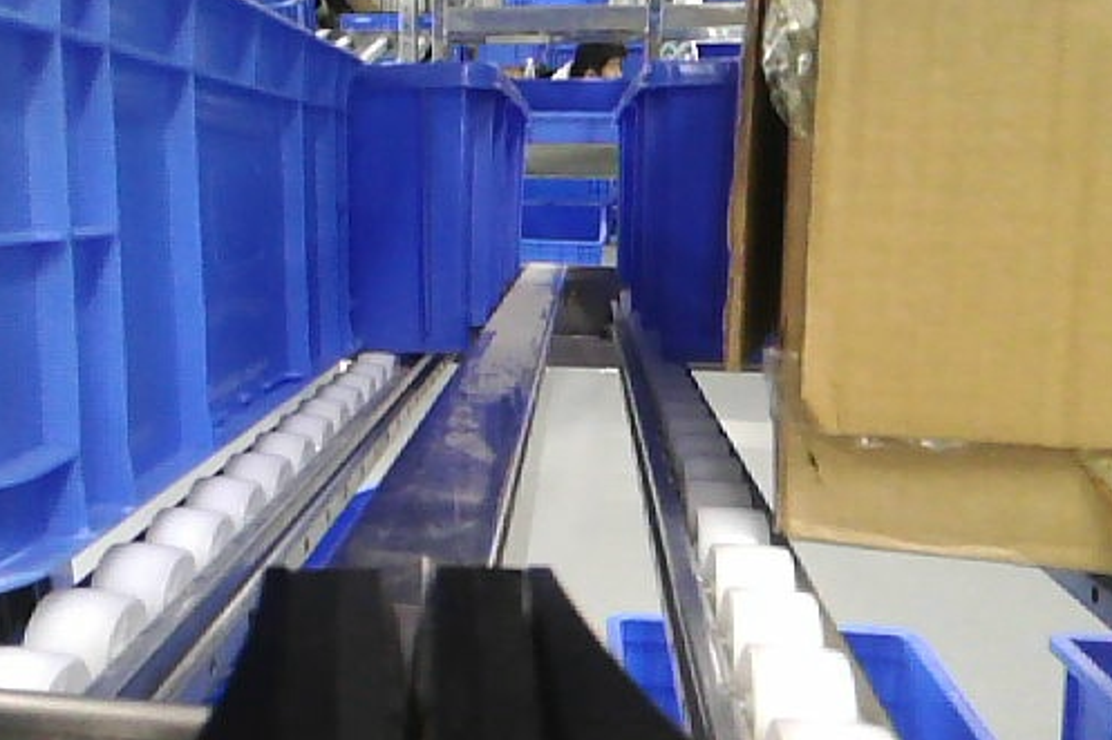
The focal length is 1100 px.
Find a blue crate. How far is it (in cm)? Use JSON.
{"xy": [439, 128], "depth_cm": 63.7}
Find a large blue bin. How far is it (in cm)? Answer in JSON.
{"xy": [21, 184], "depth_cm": 27.2}
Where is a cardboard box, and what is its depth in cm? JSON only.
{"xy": [927, 244], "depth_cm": 30.2}
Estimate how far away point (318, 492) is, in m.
0.430
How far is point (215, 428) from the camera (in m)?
0.394
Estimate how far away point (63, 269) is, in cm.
28.4
